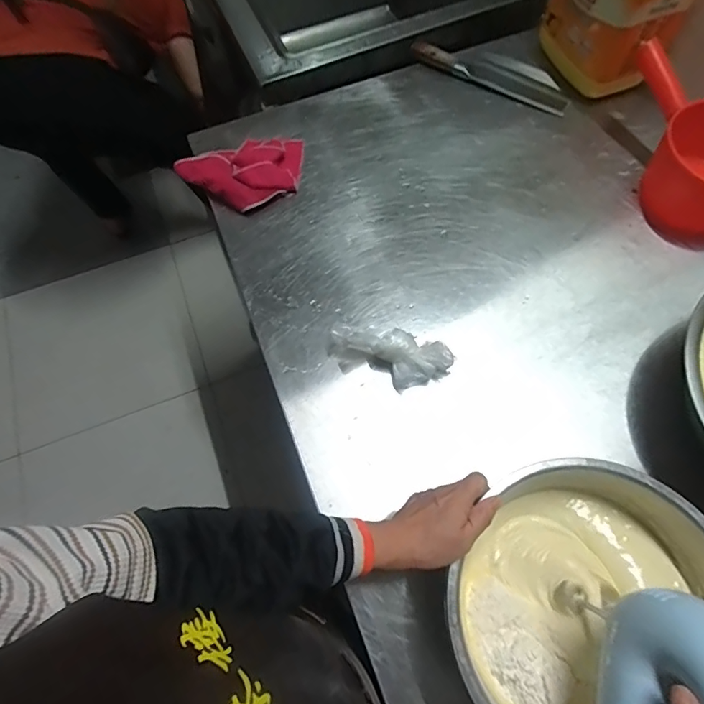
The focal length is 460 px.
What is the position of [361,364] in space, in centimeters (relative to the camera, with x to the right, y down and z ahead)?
(1.3, 1.7, 63.3)

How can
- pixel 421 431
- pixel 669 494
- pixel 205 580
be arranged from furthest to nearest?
pixel 421 431
pixel 669 494
pixel 205 580

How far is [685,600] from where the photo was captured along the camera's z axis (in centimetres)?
33.5

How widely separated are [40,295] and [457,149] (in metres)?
1.509

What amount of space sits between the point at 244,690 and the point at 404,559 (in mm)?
183

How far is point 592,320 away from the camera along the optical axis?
645mm

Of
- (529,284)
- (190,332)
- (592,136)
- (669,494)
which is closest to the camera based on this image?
(669,494)

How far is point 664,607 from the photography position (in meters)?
0.340

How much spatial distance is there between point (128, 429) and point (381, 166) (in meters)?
1.161

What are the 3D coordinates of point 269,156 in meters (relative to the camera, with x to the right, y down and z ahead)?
(-0.137, -0.326, 0.769)

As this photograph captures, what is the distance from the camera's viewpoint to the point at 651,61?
2.210 ft

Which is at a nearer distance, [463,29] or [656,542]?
[656,542]

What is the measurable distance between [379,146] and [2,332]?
1529 millimetres

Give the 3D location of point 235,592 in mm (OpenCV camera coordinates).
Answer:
(-82, 170, 325)

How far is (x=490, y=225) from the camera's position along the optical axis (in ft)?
2.364

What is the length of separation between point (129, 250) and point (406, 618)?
1657 mm

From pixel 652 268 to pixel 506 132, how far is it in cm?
34.0

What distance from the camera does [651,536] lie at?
0.493m

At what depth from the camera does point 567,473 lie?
476 mm

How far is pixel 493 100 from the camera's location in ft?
2.752

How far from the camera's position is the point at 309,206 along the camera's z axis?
0.752 metres

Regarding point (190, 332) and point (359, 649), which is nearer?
point (359, 649)

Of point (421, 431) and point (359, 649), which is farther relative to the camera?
point (421, 431)
